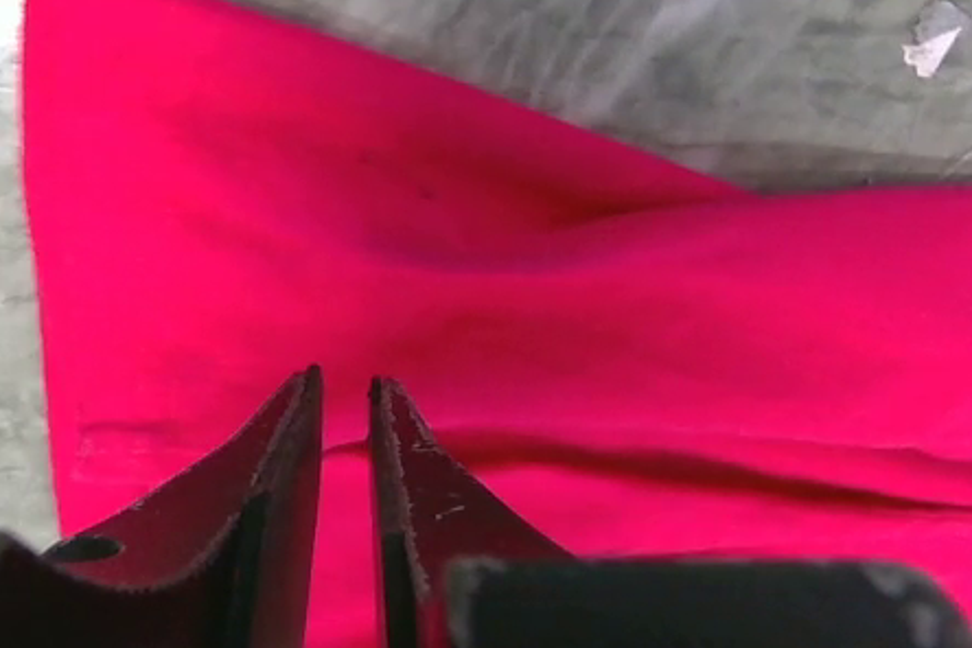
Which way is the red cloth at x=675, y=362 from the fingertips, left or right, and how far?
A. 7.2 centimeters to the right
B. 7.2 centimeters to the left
A. 7.2 centimeters to the right
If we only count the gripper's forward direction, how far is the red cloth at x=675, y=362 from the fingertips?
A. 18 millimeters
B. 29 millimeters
B. 29 millimeters
